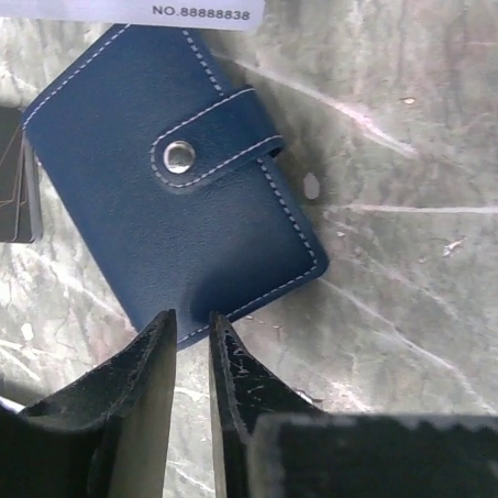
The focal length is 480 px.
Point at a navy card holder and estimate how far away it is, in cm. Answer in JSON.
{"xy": [156, 142], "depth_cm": 15.2}
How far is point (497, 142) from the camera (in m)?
0.134
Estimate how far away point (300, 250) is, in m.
0.143
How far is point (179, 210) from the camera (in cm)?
15.6
